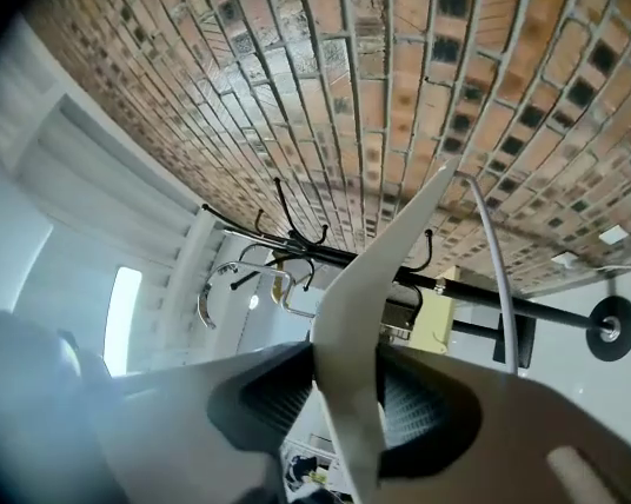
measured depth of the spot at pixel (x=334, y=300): 10.2 cm.
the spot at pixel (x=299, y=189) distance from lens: 70.1 cm.
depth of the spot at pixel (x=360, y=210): 68.6 cm.
